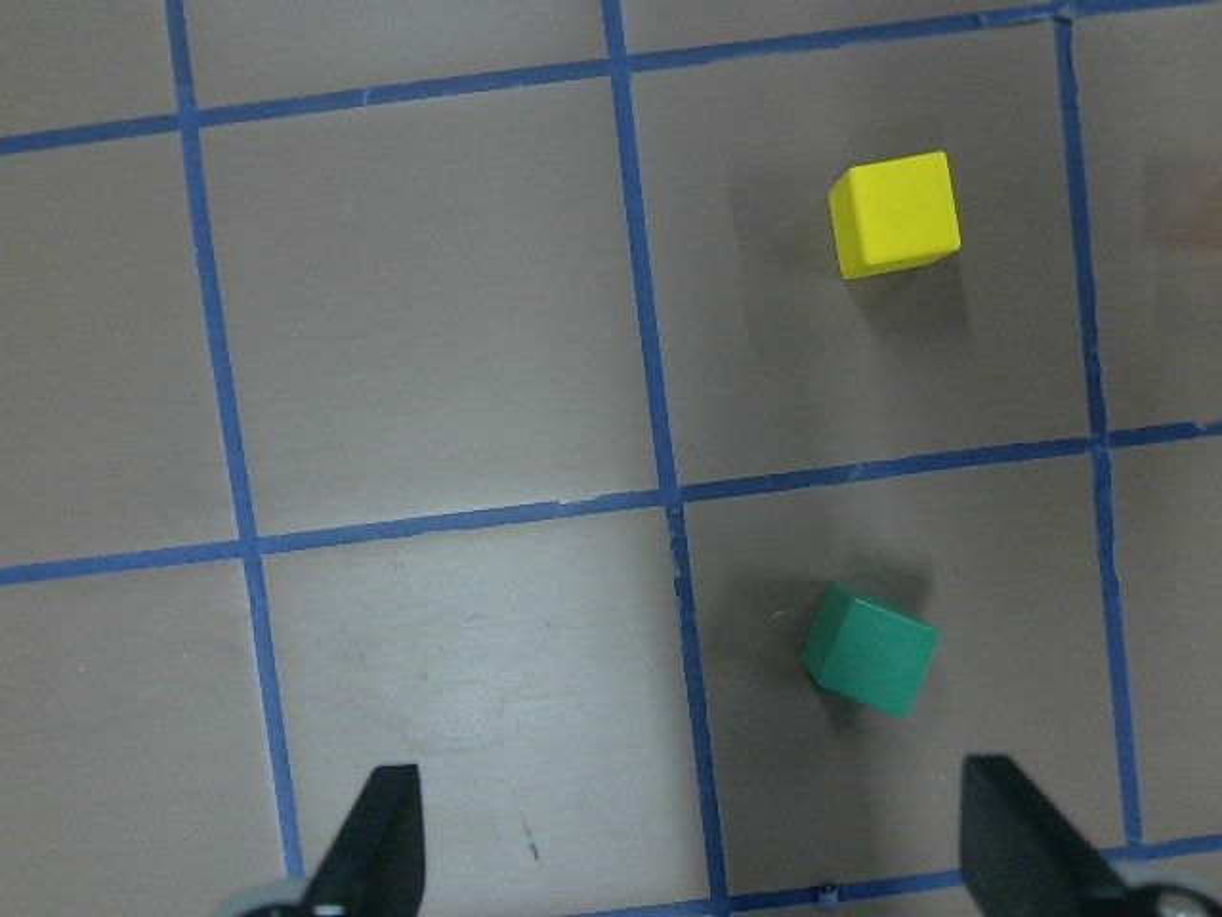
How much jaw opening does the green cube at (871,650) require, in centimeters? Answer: 6.4 centimetres
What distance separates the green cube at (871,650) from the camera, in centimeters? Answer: 45.1 centimetres
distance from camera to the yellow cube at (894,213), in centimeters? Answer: 44.3 centimetres
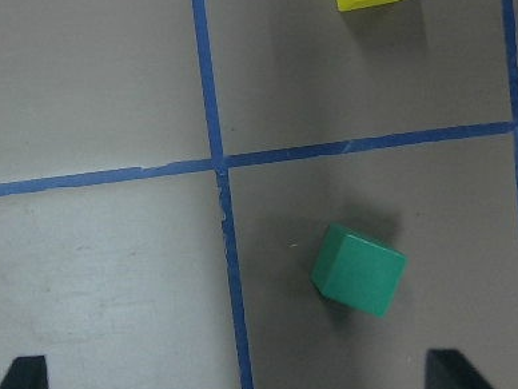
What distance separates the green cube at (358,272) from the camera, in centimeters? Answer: 45.2 centimetres
